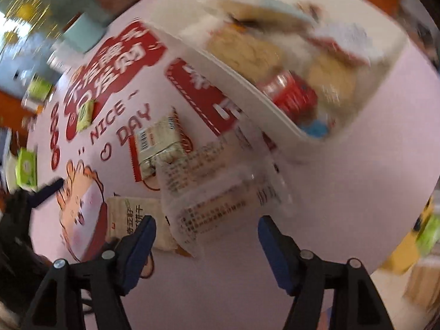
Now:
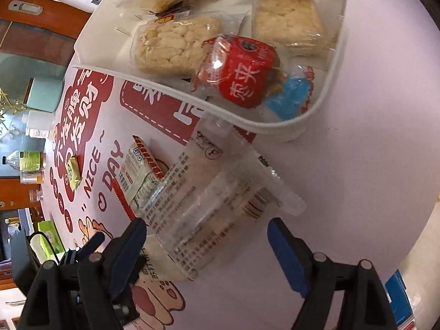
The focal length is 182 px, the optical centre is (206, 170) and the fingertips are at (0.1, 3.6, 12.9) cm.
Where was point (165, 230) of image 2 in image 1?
[184, 190]
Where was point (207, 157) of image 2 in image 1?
[241, 147]
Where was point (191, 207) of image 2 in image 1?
[215, 179]
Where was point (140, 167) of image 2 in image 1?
[169, 134]
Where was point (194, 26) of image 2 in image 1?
[266, 48]
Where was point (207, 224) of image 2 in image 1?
[223, 195]
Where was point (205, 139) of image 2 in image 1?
[242, 134]
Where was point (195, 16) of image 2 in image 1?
[267, 40]
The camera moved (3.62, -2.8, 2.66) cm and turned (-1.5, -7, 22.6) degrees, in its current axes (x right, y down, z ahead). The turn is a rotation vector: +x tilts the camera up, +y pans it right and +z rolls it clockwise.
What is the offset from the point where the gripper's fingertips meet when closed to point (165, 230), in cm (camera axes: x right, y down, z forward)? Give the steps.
Match in image 1: (184, 190)
Lens distortion: small
Corrected for the turn = (184, 190) rotated by (1.5, 7, -22.6) degrees = (214, 188)
Disparity in x = 214 - 165 = 49 px
Pixels from centre = 214 - 206 = 8 px
Depth = (focal length · move right - pixels from centre · move ahead) / disparity = (182 · 3.62 - 8 · 2.66) / 49 = (658.84 - 21.28) / 49 = 637.56 / 49 = 13.0 cm
Right of the camera ≈ -3.1 cm
Down from the camera ≈ 4.5 cm
From the fingertips = (right, down, depth) - fingertips = (-3.1, 4.5, 13.0) - (0.1, 3.6, 12.9) = (-3.2, 0.9, 0.1) cm
If I closed now, would that point be between the fingertips? maybe
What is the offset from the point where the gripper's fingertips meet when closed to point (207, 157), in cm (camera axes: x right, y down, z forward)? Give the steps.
Match in image 1: (241, 147)
Lens distortion: small
Corrected for the turn = (241, 147) rotated by (1.5, 7, -22.6) degrees = (251, 125)
Disparity in x = 251 - 207 = 44 px
Pixels from centre = 251 - 206 = 45 px
Depth = (focal length · move right - pixels from centre · move ahead) / disparity = (182 · 3.62 - 45 · 2.66) / 44 = (658.84 - 119.7) / 44 = 539.14 / 44 = 12.3 cm
Right of the camera = (x - centre x) · depth / focal length = (207 - 206) · 12.3 / 182 = 0.1 cm
Down from the camera = (y - centre y) · depth / focal length = (157 - 170) · 12.3 / 182 = -0.9 cm
From the fingertips = (right, down, depth) - fingertips = (0.1, -0.9, 12.3) - (0.1, 3.6, 12.9) = (0.0, -4.5, -0.6) cm
If I closed now, would that point be between the fingertips? no
